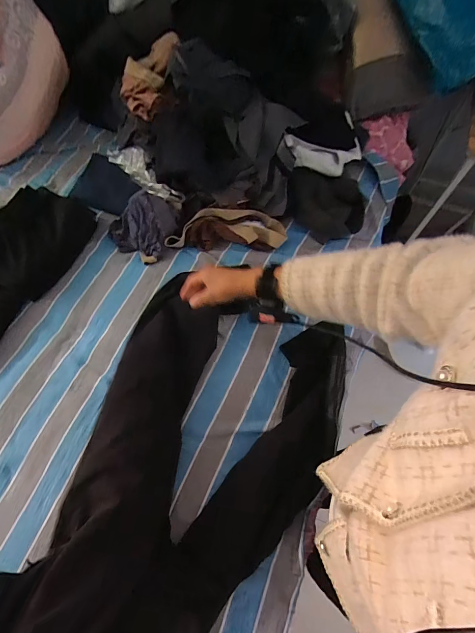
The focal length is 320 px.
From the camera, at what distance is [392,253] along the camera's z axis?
1.442 ft

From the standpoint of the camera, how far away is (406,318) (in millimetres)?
387

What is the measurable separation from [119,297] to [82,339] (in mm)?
138

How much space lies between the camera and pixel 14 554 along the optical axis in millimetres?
500

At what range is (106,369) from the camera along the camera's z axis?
69.9 centimetres

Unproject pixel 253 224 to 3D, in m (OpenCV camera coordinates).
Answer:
(0.034, -0.221, 0.876)

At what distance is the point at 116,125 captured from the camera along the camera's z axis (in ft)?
3.348

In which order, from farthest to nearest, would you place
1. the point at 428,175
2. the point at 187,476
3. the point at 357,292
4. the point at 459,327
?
1. the point at 428,175
2. the point at 187,476
3. the point at 357,292
4. the point at 459,327

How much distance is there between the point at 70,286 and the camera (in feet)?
2.640

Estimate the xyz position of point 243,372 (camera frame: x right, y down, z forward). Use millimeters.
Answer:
(9, 135, 724)

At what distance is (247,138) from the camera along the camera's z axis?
0.925m

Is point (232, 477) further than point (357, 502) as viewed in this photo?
Yes

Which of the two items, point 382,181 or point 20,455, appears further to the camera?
point 382,181

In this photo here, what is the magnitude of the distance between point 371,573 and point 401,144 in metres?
1.152

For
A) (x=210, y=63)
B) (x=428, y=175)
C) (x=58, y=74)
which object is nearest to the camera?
(x=210, y=63)

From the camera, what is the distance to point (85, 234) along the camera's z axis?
0.847 metres

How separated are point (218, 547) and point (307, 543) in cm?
17.6

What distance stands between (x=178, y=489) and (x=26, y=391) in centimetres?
38.9

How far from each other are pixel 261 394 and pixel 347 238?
469mm

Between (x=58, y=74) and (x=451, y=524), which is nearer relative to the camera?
(x=451, y=524)

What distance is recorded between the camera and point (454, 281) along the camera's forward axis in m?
0.335

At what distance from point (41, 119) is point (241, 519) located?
3.794ft

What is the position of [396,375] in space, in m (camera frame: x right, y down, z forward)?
(0.618, 0.249, 1.298)
